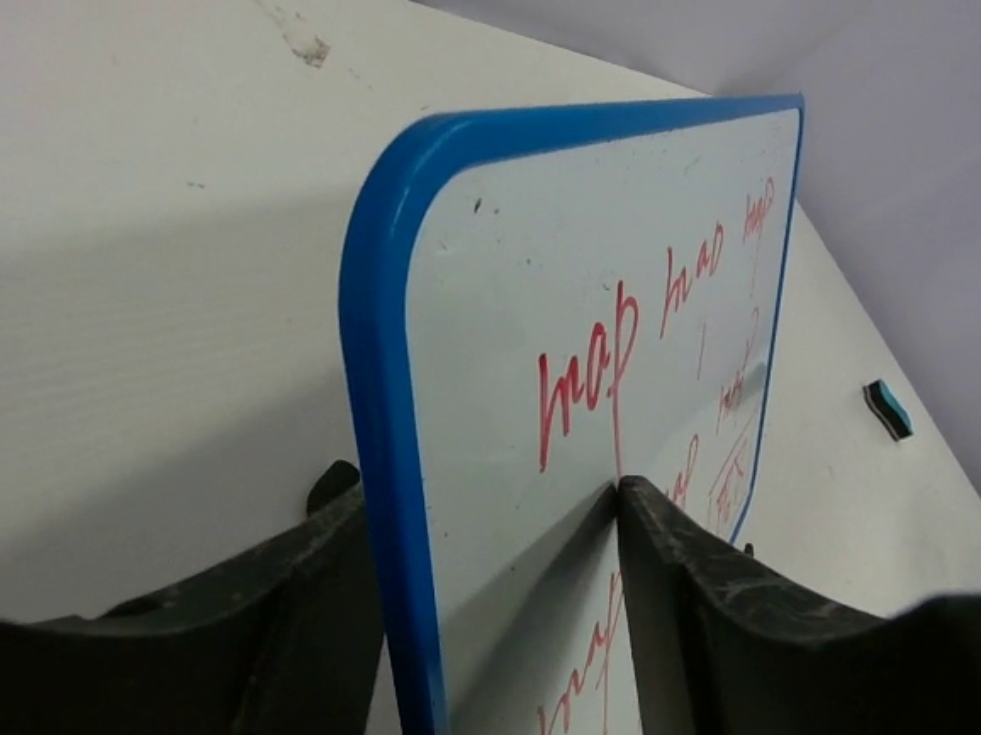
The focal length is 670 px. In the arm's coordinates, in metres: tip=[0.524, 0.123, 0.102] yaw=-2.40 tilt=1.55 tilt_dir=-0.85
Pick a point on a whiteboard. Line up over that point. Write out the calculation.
Whiteboard: at (560, 280)
Spot straight below the gripper: (506, 488)
Error right in the picture ≈ -0.031 m (as if seen from straight overhead; perspective puts the point's pixel right of the landing spot)
Error up in the picture ≈ 0.001 m
Picture right, in the arm's axes = (cos(yaw), sin(yaw)) = (cos(-2.40), sin(-2.40)) = (-0.737, -0.675)
Picture up, in the arm's axes = (-sin(yaw), cos(yaw)) = (0.675, -0.737)
Move = error right * picture right + error up * picture up = -0.031 * (-0.737, -0.675) + 0.001 * (0.675, -0.737) = (0.024, 0.020) m
New position = tip + move = (0.524, 0.123) + (0.024, 0.020) = (0.548, 0.143) m
Length of the move = sqrt(0.024^2 + 0.020^2) = 0.031 m
Already lined up (within 0.02 m)? 0.031 >= 0.02, so no
